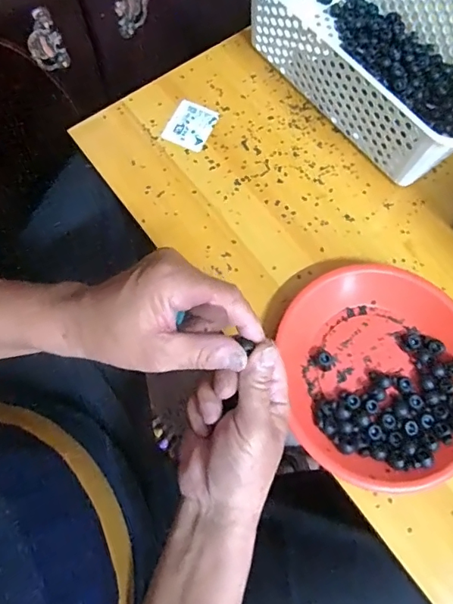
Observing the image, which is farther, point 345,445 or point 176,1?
point 176,1

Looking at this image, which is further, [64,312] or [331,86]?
[331,86]

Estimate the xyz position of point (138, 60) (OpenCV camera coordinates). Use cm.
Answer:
(-12.2, -33.5, 59.6)

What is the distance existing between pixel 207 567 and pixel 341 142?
0.43 metres

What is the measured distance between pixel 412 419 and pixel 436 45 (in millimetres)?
441

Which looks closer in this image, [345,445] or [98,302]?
[98,302]

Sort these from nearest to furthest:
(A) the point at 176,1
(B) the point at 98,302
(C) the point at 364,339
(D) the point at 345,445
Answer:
(B) the point at 98,302, (D) the point at 345,445, (C) the point at 364,339, (A) the point at 176,1

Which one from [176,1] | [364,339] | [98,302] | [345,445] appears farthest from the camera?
[176,1]

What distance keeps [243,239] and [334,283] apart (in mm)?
105

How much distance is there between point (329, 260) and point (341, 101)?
0.17 m

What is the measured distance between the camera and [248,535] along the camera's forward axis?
333mm

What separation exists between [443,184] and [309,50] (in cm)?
21.2

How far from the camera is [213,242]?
1.585ft

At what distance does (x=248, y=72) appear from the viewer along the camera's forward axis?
537 millimetres

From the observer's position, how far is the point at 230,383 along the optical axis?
1.084 ft

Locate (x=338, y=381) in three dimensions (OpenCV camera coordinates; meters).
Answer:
(0.106, 0.071, 0.453)

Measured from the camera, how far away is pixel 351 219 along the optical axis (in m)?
0.50

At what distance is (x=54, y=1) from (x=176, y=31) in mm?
164

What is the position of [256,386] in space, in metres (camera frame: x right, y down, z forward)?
(0.020, 0.055, 0.327)

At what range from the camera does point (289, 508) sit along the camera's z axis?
0.48m

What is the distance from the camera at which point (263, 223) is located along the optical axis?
49.2cm

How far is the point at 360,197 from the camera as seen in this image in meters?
0.50

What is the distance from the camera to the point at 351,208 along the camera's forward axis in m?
0.50
